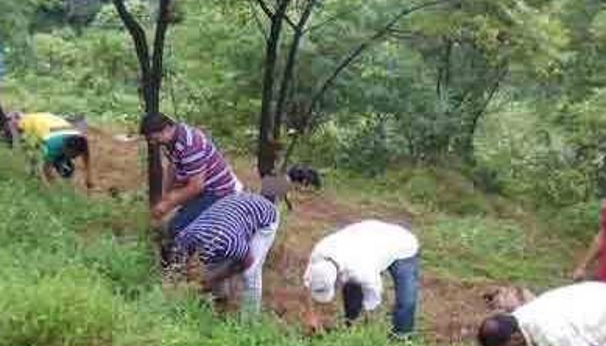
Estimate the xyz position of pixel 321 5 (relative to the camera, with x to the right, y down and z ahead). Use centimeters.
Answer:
(22, -202, 1119)

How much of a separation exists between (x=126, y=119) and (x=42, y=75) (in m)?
4.63

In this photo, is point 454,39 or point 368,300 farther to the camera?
point 454,39

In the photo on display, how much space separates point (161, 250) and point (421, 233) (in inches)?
184

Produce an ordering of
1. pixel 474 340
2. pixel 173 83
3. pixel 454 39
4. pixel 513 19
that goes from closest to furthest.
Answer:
pixel 474 340 → pixel 513 19 → pixel 454 39 → pixel 173 83

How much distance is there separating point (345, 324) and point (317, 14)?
23.3ft

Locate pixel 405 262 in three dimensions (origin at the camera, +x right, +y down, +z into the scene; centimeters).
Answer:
(65, 57, 579)

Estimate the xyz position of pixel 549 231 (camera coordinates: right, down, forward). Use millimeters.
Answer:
(3006, 720, 11301)

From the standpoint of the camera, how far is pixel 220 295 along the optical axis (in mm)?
5829

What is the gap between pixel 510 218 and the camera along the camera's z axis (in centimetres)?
1182

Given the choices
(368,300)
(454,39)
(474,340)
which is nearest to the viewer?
(368,300)

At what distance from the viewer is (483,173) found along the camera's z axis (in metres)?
13.2

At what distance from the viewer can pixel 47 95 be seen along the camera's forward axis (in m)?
15.5

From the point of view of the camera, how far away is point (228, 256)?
543cm

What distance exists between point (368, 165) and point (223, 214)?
784cm

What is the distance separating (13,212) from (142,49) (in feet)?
6.67

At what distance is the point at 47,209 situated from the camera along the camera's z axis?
22.5 feet

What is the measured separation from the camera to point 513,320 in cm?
444

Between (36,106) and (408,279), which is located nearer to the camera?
(408,279)

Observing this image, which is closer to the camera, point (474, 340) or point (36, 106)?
point (474, 340)

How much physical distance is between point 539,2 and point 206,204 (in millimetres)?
7196

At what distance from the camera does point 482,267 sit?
9184mm

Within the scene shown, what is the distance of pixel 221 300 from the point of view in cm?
587
